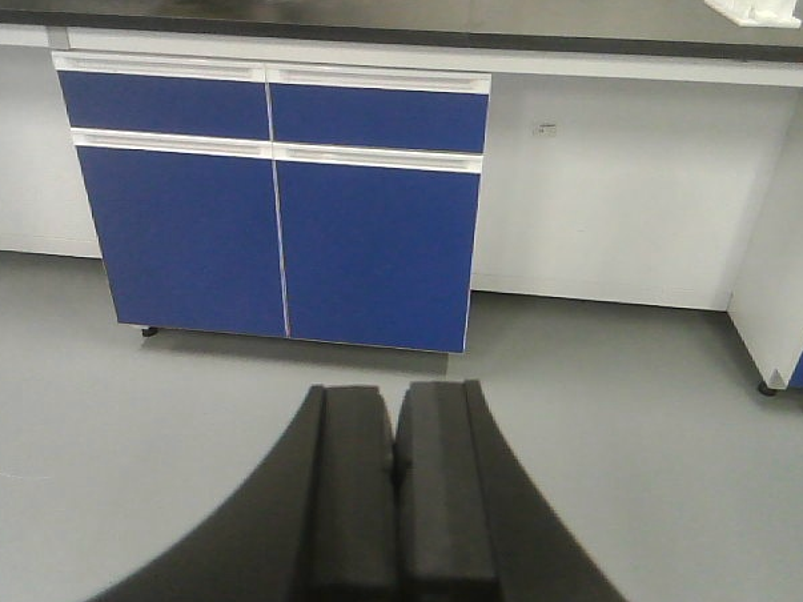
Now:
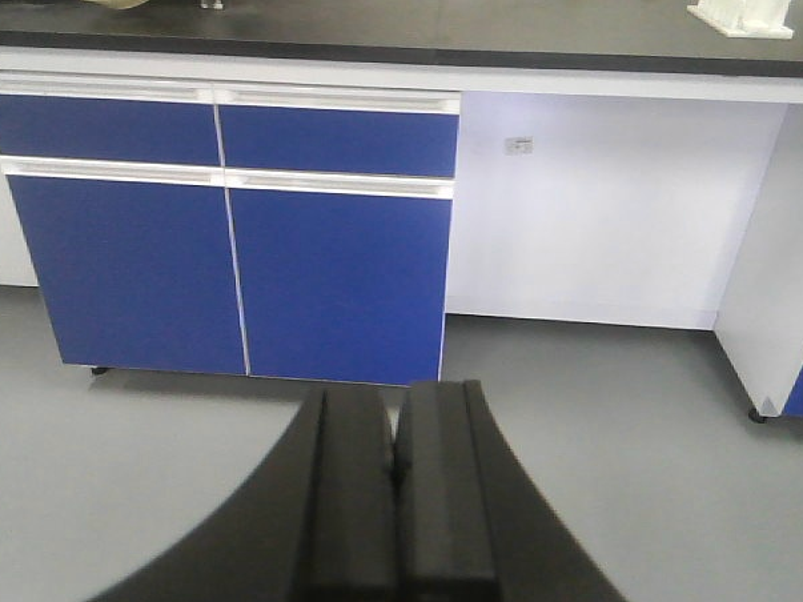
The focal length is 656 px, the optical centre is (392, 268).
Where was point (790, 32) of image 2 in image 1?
[798, 22]
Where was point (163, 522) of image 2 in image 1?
[209, 464]
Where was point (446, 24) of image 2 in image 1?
[478, 12]
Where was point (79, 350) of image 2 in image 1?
[132, 311]
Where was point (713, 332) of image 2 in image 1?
[726, 312]
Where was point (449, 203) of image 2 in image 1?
[477, 177]
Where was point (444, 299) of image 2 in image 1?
[470, 272]
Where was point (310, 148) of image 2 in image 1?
[351, 124]
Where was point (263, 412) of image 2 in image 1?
[299, 373]
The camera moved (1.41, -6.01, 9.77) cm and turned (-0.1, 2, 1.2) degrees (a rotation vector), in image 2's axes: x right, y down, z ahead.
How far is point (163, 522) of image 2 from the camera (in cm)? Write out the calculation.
In image 1: (209, 464)
Lens distortion: small
Corrected for the turn = (209, 464) rotated by (0.1, -2, -1.2) degrees = (188, 469)
Disparity in y = 469 - 522 = -53 px
Pixels from centre = 469 - 268 = 201 px
Depth = (focal length * move down - pixels from centre * move ahead) / disparity = (656 * (-6.01) - 201 * 9.77) / (-53) = (-3942.56 - 1963.77) / (-53) = -5906.33 / (-53) = 111.4 cm
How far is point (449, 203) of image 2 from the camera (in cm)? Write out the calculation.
In image 1: (477, 177)
Lens distortion: small
Corrected for the turn = (477, 177) rotated by (0.1, -2, -1.2) degrees = (452, 175)
Disparity in y = 175 - 203 = -28 px
Pixels from centre = 175 - 268 = -93 px
Depth = (focal length * move down - pixels from centre * move ahead) / disparity = (656 * (-6.01) - (-93) * 9.77) / (-28) = (-3942.56 - (-908.61)) / (-28) = -3033.95 / (-28) = 108.4 cm
